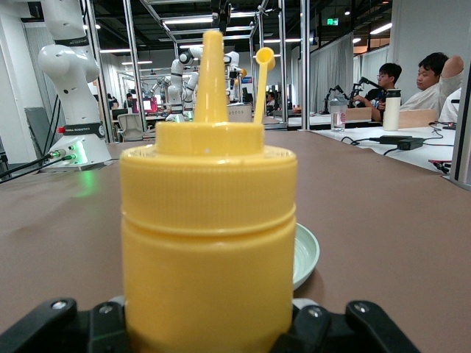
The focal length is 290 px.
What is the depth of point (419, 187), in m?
0.567
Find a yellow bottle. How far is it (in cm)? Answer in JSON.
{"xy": [208, 193], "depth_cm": 7.7}
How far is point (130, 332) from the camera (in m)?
0.094
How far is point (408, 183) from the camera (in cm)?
59.8
